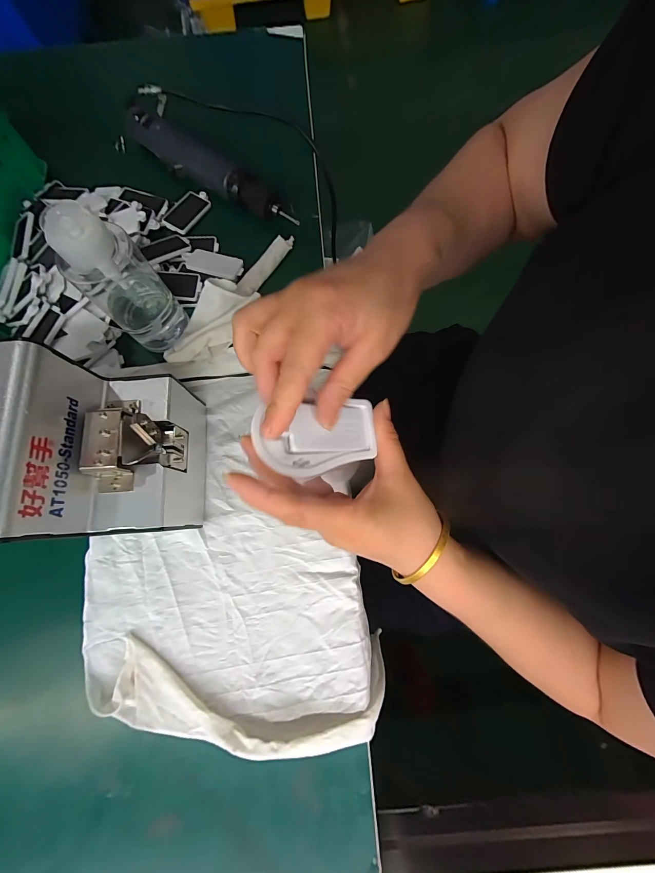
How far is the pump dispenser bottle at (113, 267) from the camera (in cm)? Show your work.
Opposite edges: (47, 207), (181, 335)
Physical size across the line of sight ≈ 16.7 cm
Size in the image = √((181 − 47)² + (335 − 207)²) = 185 px
Focal length ≈ 320 px
Depth = focal length × physical size / size in the image = 320 × 16.7 / 185 = 28.9 cm
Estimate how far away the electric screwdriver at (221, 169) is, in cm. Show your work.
Opposite edges: (127, 112), (297, 225)
Physical size across the line of sight ≈ 25.3 cm
Size in the image = √((297 − 127)² + (225 − 112)²) = 204 px
Depth = focal length × physical size / size in the image = 320 × 25.3 / 204 = 39.7 cm
